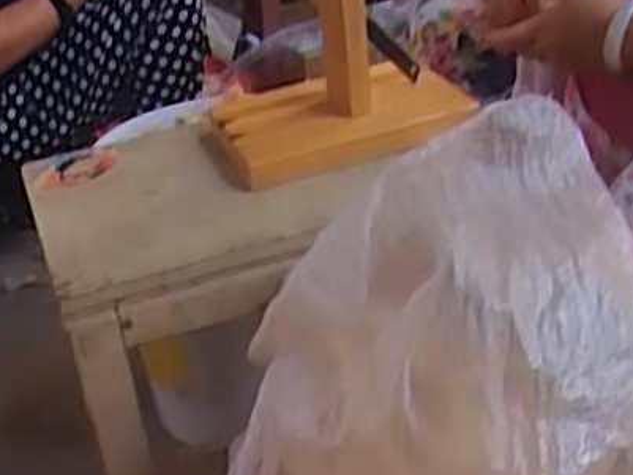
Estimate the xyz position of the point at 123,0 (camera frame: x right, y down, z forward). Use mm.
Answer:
(-296, -364, 1503)

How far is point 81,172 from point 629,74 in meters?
0.504

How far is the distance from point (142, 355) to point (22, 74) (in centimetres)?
55.9

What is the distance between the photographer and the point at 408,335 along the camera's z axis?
1.975 feet

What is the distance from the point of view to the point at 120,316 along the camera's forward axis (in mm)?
755

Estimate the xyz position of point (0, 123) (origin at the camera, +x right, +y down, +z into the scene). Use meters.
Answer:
(-0.500, -0.180, 1.553)

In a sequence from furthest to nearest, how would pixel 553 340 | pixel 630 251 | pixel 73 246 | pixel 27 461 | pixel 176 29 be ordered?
pixel 176 29 > pixel 27 461 > pixel 73 246 > pixel 630 251 > pixel 553 340

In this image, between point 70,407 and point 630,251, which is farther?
point 70,407

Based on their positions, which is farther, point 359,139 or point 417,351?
point 359,139

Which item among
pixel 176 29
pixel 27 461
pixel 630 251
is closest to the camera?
pixel 630 251

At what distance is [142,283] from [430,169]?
235mm

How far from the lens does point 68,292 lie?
72.4 cm

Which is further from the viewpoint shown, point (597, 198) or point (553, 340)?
point (597, 198)

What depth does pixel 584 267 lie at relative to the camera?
0.603 m

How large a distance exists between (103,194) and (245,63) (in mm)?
1037

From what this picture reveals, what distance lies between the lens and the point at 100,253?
0.790m

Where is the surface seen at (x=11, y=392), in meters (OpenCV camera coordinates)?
(-0.405, 0.206, 1.315)

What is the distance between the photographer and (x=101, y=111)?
62.16 inches

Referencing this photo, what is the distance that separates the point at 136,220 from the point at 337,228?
25.1 centimetres

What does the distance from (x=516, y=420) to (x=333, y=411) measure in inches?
4.53

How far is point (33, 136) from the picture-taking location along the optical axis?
159.4cm

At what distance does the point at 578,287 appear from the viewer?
1.950ft

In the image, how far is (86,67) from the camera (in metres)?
1.531
